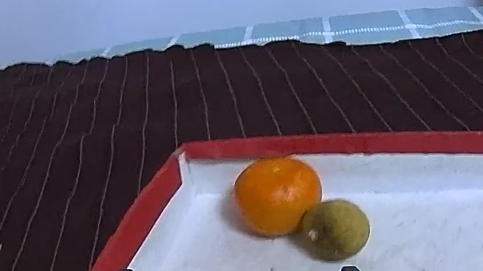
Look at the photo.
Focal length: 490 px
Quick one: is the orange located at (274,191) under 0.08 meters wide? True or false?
true
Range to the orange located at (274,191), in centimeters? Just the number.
23.8
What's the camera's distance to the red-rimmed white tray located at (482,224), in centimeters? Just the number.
22.6
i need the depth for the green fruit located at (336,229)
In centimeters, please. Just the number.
21.8
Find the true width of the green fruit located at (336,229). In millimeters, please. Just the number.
31
